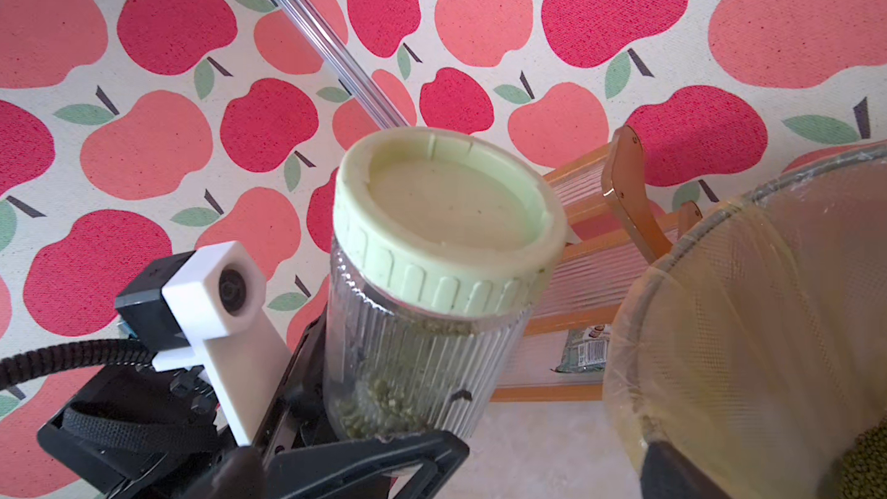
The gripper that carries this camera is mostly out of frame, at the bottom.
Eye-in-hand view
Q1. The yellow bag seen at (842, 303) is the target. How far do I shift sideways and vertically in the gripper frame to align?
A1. 28.8 centimetres to the right / 9.2 centimetres down

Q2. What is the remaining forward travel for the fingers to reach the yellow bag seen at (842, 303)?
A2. 19.1 centimetres

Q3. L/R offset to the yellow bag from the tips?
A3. 28.8 centimetres to the right

